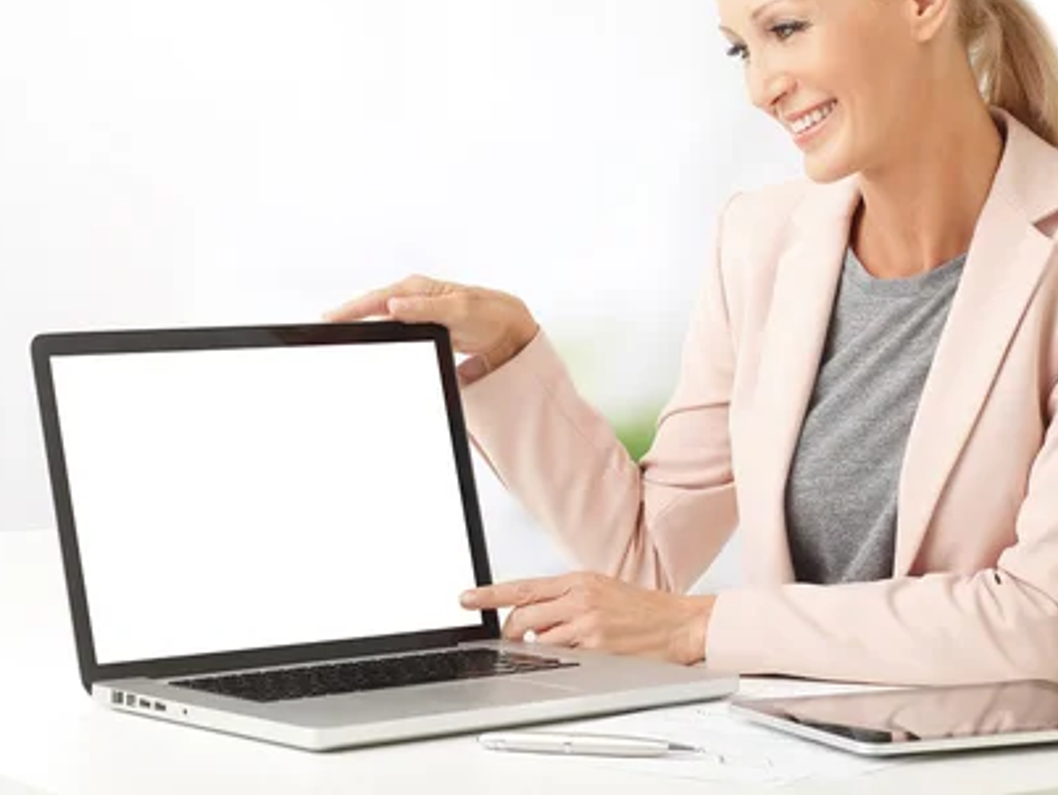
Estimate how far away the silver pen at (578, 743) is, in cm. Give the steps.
Edges: (478, 740), (702, 749)
Real size across the view ≈ 15.0 cm
Apparent size = √((702 − 478)² + (749 − 740)²) = 224 px
Focal length ≈ 3790 px
Distance from the camera = focal length × real size ÷ apparent size = 3790 × 15.0 ÷ 224 = 253.8 cm
